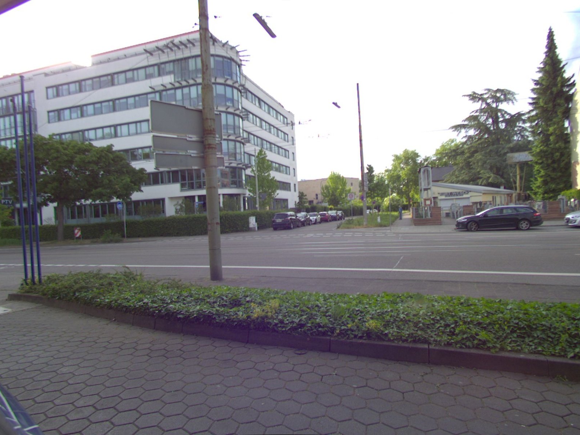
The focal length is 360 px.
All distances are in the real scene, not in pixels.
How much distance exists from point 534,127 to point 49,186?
4842 cm

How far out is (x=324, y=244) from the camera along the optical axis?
62.6 feet

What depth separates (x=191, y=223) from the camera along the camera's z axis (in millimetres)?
32200

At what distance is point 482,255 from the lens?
1179 cm

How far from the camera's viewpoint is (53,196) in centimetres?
3252

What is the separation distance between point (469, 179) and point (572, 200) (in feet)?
136

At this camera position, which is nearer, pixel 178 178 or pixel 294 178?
pixel 178 178

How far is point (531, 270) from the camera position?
907 centimetres

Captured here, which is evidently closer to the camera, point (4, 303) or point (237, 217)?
point (4, 303)

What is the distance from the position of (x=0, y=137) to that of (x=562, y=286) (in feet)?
210

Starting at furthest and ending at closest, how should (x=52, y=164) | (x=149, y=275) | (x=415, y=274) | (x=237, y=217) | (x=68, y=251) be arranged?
(x=52, y=164) > (x=237, y=217) > (x=68, y=251) > (x=149, y=275) > (x=415, y=274)

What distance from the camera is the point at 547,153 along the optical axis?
38762mm

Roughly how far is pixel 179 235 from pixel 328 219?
80.6ft

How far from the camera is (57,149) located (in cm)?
2919

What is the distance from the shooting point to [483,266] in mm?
9944

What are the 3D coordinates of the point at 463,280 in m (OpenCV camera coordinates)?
(4.05, 1.44, 8.49)

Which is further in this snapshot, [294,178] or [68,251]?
[294,178]

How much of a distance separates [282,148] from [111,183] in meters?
40.1

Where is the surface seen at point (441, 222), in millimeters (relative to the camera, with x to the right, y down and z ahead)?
(11760, 394, 28146)

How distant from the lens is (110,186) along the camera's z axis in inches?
1212

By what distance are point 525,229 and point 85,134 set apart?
48.8 meters

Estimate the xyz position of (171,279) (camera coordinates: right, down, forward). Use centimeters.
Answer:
(-336, 171, 1021)

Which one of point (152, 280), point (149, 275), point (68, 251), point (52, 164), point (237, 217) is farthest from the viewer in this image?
point (52, 164)
